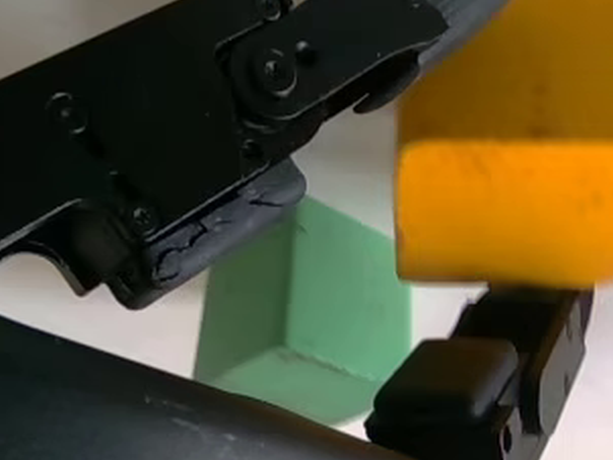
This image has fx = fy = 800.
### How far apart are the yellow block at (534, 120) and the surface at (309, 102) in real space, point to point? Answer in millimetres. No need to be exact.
Looks like 60 mm.

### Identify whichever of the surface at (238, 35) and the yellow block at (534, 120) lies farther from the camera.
My answer is the yellow block at (534, 120).

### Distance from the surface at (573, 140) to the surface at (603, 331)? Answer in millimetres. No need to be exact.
That's roughly 165 mm.

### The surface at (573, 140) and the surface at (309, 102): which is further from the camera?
Farther: the surface at (573, 140)

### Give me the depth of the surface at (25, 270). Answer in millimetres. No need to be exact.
261 mm from the camera.

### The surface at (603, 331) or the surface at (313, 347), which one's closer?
The closer one is the surface at (313, 347).

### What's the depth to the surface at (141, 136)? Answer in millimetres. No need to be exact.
85 mm, roughly.

